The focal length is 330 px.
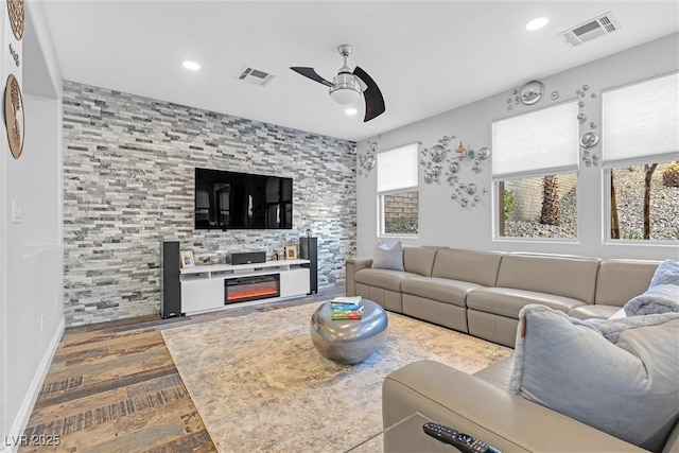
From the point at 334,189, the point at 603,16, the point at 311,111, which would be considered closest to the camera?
the point at 603,16

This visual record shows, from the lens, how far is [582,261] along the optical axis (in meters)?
3.08

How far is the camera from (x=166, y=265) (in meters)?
3.96

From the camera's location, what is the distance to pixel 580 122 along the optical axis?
3.38 m

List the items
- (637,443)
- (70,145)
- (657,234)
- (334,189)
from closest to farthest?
1. (637,443)
2. (657,234)
3. (70,145)
4. (334,189)

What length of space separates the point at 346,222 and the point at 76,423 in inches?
186

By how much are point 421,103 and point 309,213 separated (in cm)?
249

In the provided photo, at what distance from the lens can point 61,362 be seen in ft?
8.79

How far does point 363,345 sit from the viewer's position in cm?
249

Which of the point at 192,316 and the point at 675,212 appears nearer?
the point at 675,212

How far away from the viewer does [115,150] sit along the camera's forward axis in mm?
3914

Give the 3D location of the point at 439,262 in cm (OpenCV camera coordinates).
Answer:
(130, 47, 425)

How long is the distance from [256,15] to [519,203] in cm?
348

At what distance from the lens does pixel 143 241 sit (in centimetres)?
410

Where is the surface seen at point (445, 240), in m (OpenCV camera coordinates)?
(1.51, 0.20, 4.68)

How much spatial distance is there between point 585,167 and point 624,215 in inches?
23.3

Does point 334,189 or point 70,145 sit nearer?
point 70,145

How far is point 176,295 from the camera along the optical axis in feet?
13.2

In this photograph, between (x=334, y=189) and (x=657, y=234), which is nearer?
(x=657, y=234)

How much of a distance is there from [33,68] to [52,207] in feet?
4.24

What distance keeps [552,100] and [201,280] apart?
15.2 ft

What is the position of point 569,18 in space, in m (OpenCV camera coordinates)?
(1.80, -1.63, 2.57)

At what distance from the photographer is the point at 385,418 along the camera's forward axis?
112cm
